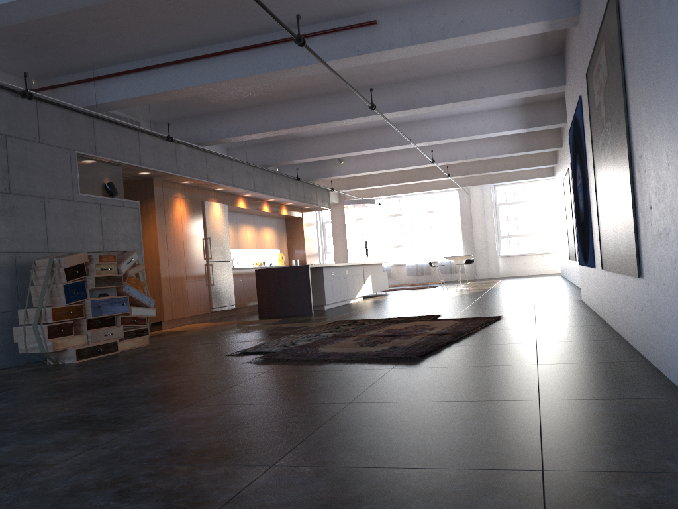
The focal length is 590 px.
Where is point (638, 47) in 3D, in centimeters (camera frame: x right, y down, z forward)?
(169, -135, 361)

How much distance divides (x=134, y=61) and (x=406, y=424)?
7308 mm

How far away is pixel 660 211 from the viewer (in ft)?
11.1

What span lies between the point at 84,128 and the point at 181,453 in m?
6.84

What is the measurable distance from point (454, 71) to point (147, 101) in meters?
4.90

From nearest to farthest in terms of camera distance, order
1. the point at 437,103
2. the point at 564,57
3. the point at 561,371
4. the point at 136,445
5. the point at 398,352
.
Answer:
the point at 136,445, the point at 561,371, the point at 398,352, the point at 564,57, the point at 437,103

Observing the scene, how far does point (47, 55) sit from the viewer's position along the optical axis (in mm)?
7795

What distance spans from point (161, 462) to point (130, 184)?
8898mm

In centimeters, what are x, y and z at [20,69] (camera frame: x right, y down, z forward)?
(-480, -277, 820)

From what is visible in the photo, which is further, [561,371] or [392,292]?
[392,292]

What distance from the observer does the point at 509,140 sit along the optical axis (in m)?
15.3

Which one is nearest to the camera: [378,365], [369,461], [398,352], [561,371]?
[369,461]

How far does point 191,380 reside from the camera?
485cm

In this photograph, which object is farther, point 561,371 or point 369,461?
point 561,371

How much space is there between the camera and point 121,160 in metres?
8.92

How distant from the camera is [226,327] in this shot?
9985 mm

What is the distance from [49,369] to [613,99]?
6084mm

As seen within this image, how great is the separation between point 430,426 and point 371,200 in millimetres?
14363

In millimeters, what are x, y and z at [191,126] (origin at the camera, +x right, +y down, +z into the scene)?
(-3330, -2712, 11280)

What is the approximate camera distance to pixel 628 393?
10.6 feet

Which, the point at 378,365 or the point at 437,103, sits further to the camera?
the point at 437,103

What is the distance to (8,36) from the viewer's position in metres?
7.13

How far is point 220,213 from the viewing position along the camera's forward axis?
1248 centimetres
